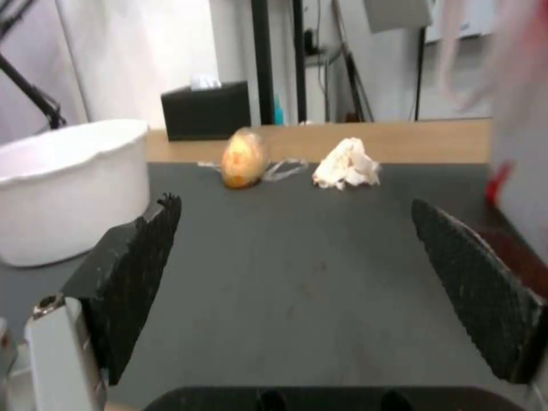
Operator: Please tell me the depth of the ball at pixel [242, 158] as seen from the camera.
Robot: Roughly 44.3 centimetres.
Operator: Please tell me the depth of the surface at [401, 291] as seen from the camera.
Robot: Roughly 24.9 centimetres.
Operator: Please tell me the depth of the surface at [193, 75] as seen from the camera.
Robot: Roughly 76.3 centimetres.
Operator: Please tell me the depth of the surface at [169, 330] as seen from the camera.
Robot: Roughly 24.4 centimetres.
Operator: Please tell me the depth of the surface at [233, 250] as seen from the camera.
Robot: Roughly 32.4 centimetres.
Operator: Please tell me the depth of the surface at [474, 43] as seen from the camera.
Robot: Roughly 236.2 centimetres.
